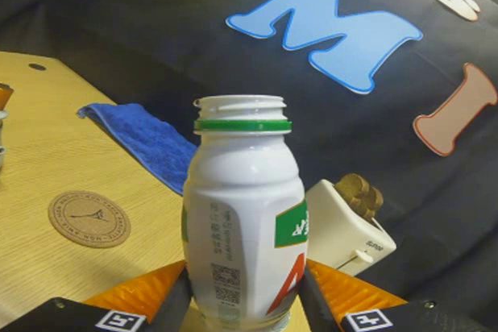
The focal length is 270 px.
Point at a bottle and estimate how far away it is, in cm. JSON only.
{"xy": [243, 211], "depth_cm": 9.3}
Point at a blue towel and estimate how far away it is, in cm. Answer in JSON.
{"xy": [150, 139], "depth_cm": 39.5}
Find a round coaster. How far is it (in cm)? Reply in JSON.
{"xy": [89, 219], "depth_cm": 21.2}
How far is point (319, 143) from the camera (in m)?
0.490
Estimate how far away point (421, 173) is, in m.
0.448
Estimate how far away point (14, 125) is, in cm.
22.7
